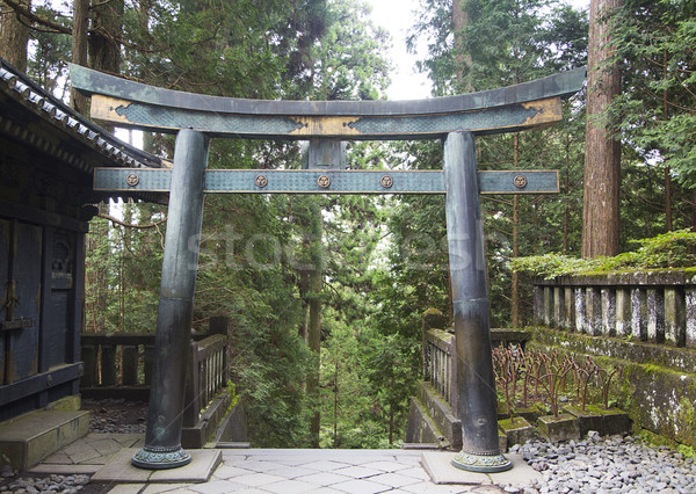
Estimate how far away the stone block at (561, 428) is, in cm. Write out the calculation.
Edges: (538, 427), (579, 427)
Actual span ≈ 39.4 cm
Span in the image = 579 - 538 = 41 px
Focal length ≈ 480 px
Distance = focal length × actual span / span in the image = 480 × 39.4 / 41 = 461.3 cm
